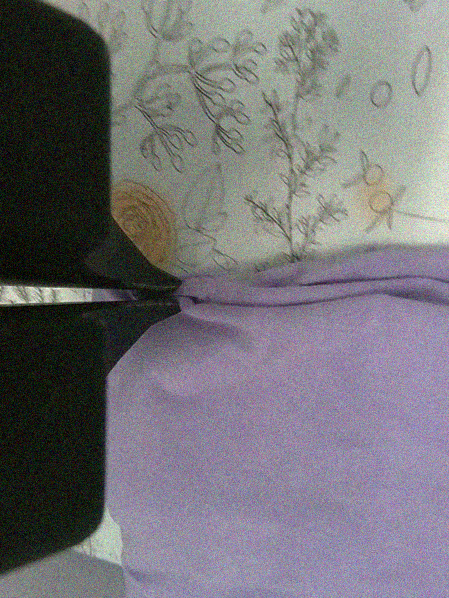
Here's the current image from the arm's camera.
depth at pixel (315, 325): 0.138 meters
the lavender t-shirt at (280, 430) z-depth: 0.166 meters
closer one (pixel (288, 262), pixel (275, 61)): pixel (275, 61)
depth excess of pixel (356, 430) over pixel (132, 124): 0.023 meters
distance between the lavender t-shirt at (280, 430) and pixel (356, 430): 0.033 meters
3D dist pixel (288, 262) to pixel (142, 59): 0.086 meters
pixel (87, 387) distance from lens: 0.033 meters
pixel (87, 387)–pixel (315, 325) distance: 0.116 meters
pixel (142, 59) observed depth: 0.122 meters
